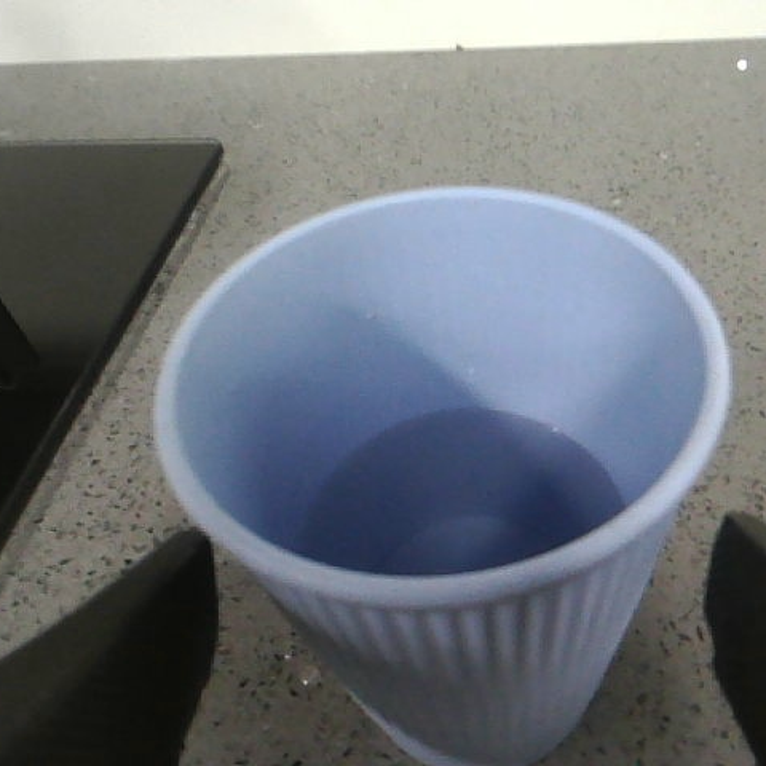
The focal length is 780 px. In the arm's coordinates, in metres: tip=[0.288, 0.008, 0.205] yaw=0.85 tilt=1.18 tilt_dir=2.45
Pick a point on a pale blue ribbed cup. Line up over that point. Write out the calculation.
Pale blue ribbed cup: pixel (447, 481)
Where the gripper would land: below the picture
Offset right in the picture ≈ -0.007 m
Offset up in the picture ≈ 0.049 m
Picture right, in the arm's axes = (cos(yaw), sin(yaw)) = (cos(0.85), sin(0.85)) = (0.660, 0.751)
Picture up, in the arm's axes = (-sin(yaw), cos(yaw)) = (-0.751, 0.660)
Move = offset right × picture right + offset up × picture up = -0.007 × (0.660, 0.751) + 0.049 × (-0.751, 0.660) = (-0.041, 0.027) m
New position = tip + move = (0.288, 0.008) + (-0.041, 0.027) = (0.247, 0.035) m
Distance to move = √((-0.041)² + 0.027²) = 0.049 m
Lined up to begin with (within 0.02 m)? 0.049 ≥ 0.02, so no
